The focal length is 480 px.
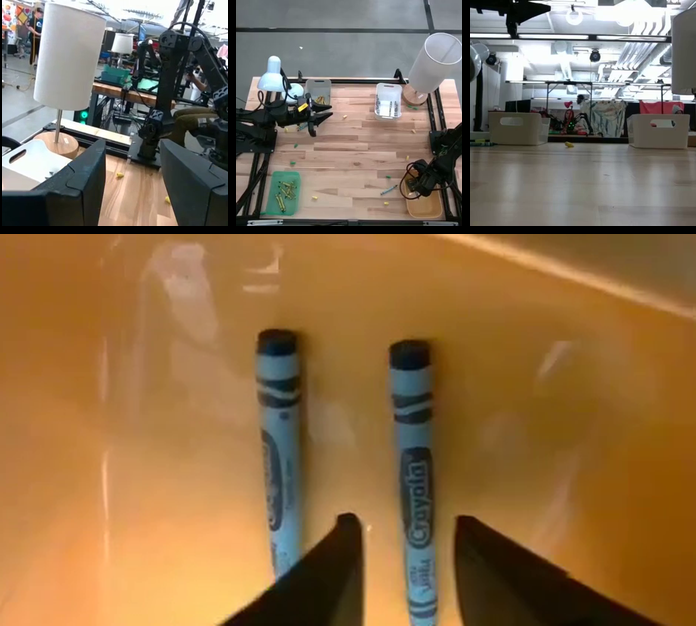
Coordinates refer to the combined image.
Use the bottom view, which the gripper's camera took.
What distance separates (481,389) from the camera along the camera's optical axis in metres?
0.105

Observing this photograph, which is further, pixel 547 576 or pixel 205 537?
pixel 205 537

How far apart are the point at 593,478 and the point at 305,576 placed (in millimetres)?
77

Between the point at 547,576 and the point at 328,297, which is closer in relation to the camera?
the point at 547,576

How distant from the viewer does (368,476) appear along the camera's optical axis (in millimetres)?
119

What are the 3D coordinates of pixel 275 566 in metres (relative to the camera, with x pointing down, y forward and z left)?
(0.036, 0.127, 0.019)

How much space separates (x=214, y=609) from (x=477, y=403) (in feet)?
0.348

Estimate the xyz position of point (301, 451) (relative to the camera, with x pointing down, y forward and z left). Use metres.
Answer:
(0.005, 0.113, 0.011)

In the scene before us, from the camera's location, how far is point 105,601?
14.7cm

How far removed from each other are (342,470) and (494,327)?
1.92 inches

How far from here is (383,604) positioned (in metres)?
0.143

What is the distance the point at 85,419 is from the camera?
0.369ft

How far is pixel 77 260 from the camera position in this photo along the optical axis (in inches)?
3.67

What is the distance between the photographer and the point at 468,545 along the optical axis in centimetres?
8.8

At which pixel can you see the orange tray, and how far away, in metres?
[63,483], 0.114 metres

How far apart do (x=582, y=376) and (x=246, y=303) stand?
0.072 meters

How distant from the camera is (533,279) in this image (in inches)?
3.62

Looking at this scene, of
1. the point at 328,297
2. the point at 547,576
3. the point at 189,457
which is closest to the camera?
the point at 547,576
